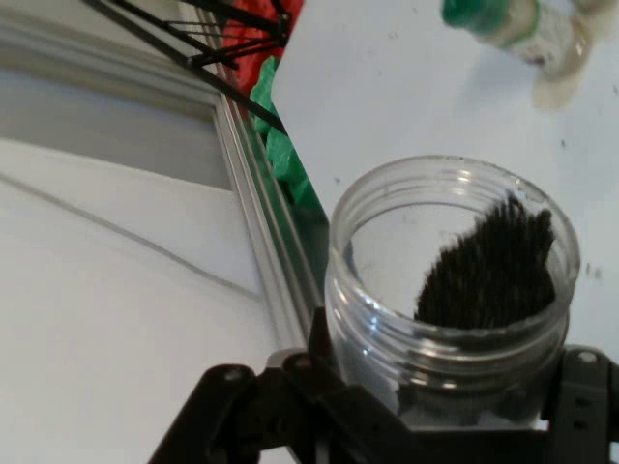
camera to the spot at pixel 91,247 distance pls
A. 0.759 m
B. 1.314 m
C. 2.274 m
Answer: A.
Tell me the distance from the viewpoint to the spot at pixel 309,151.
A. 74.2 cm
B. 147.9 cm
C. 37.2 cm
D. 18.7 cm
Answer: A.
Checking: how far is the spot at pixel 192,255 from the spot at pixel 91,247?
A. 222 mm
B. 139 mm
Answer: B.
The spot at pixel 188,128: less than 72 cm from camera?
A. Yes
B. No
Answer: B.
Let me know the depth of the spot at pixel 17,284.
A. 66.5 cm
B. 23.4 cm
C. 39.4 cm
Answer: A.
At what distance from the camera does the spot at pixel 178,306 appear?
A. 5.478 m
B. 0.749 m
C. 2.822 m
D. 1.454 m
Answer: B.
